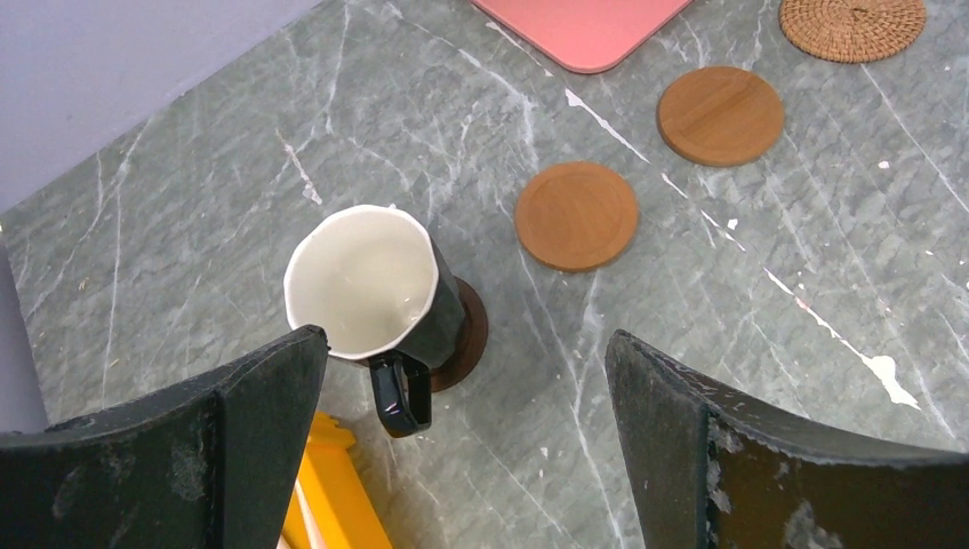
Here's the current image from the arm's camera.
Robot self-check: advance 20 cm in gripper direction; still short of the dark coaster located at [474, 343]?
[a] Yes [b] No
[b]
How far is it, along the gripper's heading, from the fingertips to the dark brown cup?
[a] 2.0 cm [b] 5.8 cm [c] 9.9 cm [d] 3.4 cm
[c]
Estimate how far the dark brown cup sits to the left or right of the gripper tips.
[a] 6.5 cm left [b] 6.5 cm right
[a]
